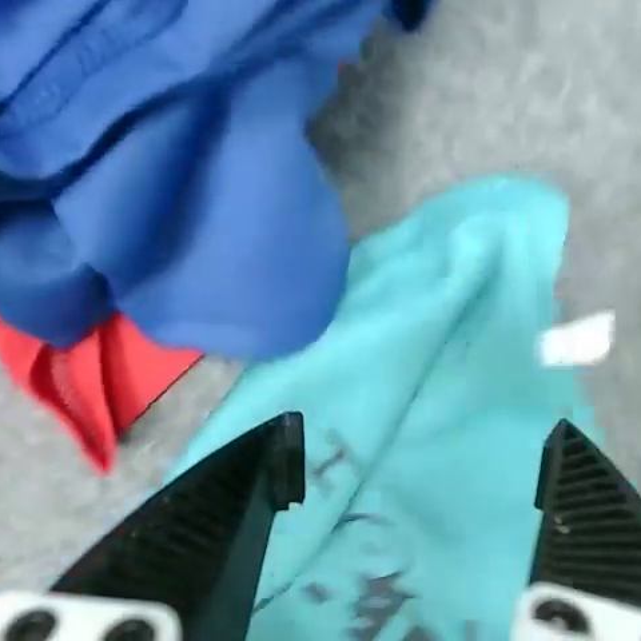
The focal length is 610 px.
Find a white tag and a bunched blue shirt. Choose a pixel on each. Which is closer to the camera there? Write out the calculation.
White tag: pixel (580, 338), depth ≈ 19.8 cm
Bunched blue shirt: pixel (152, 200), depth ≈ 14.1 cm
Comparison: 14.1 < 19.8
Closer: bunched blue shirt
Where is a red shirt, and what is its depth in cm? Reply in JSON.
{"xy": [84, 379], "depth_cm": 18.6}
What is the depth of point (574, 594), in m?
0.07
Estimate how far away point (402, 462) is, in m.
0.21
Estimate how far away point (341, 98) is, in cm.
17.2
